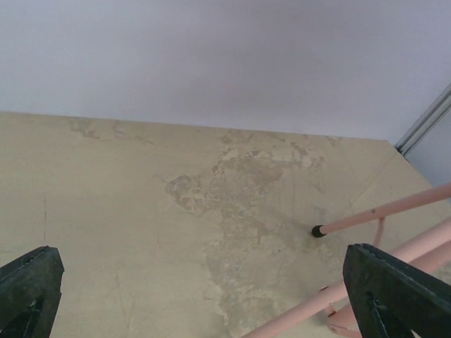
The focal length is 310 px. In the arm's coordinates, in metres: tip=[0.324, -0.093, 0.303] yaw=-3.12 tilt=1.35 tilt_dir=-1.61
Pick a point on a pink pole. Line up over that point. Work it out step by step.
Pink pole: at (406, 251)
Where the gripper would land: below the image
Offset right in the image ~ 0.210 m
Offset up in the image ~ 0.102 m
Image right, in the arm's axes = (cos(yaw), sin(yaw)) = (cos(-3.12), sin(-3.12)) = (-1.000, -0.022)
Image up, in the arm's axes = (-sin(yaw), cos(yaw)) = (0.022, -1.000)
Move = offset right * image right + offset up * image up = 0.210 * (-1.000, -0.022) + 0.102 * (0.022, -1.000) = (-0.208, -0.107) m
Target = tip + move = (0.324, -0.093) + (-0.208, -0.107) = (0.116, -0.200) m
Distance to move = sqrt((-0.208)**2 + (-0.107)**2) = 0.234 m
Already lined up (within 0.02 m)? 0.234 >= 0.02, so no
